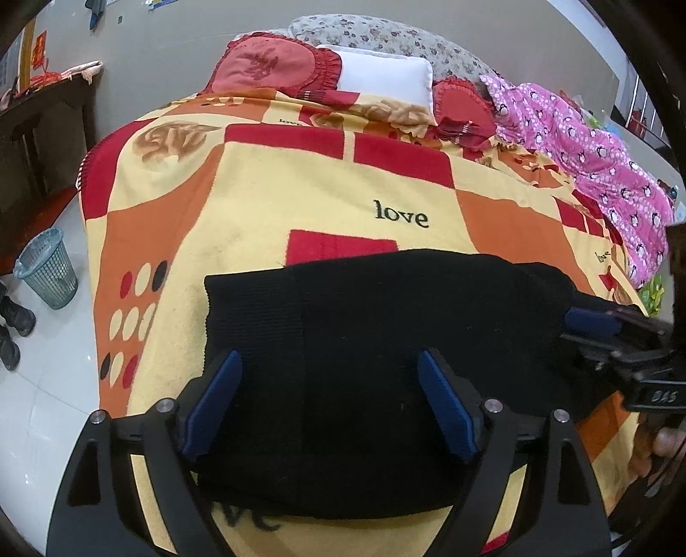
What depth does the camera see the blanket at pixel (300, 206) at, in centimeters?
That's 22.3 cm.

What's the range from the camera to the surface at (267, 233), in centimeters?
19.8 cm or so.

Of the surface at (184, 397) and the surface at (417, 396), which is a longer way from the camera?
That's the surface at (417, 396).

Of the two, the surface at (437, 253) and the surface at (314, 110), which one is farther back?
The surface at (314, 110) is the farther one.

